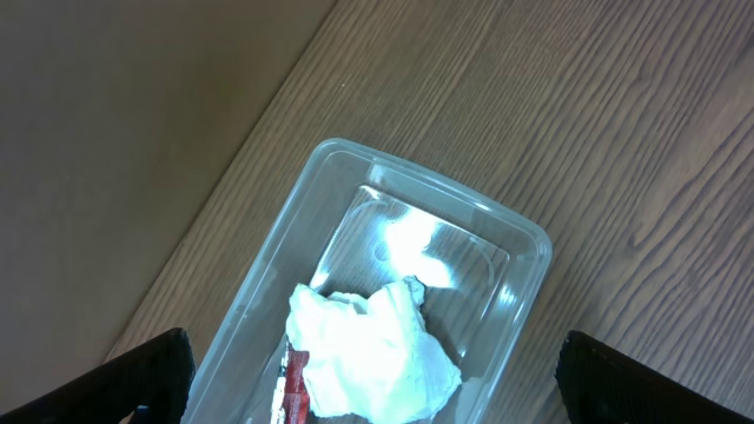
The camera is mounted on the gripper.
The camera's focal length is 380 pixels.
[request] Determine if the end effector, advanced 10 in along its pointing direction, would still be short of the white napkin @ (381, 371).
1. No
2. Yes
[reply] 1.
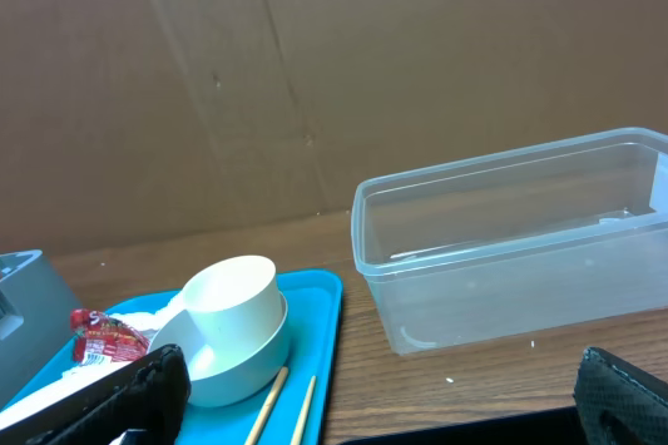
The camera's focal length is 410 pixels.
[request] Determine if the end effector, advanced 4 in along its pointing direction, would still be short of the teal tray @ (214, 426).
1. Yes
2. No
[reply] 1.
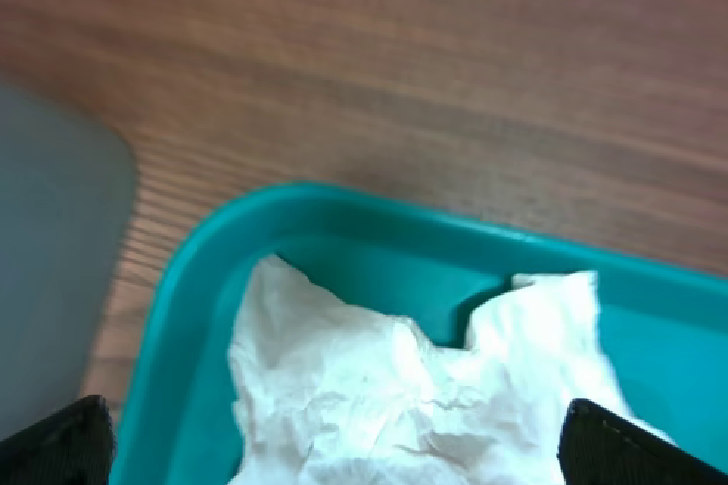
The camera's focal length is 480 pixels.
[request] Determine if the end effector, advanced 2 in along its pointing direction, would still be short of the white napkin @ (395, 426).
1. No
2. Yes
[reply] 1.
